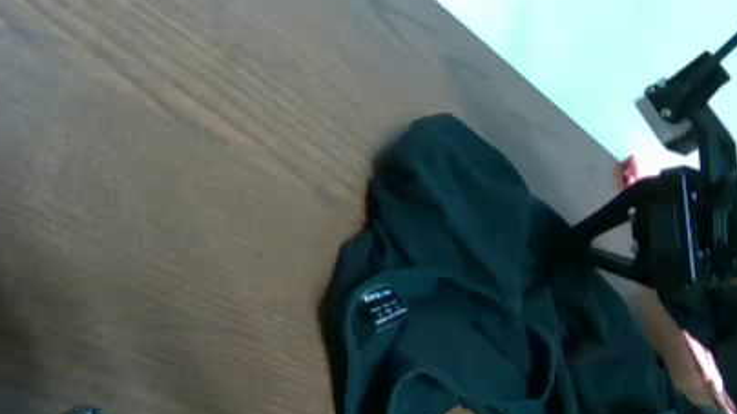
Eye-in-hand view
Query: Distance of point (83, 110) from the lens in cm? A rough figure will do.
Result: 26
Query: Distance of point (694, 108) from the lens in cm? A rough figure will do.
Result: 34
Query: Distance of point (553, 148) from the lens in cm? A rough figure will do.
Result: 64
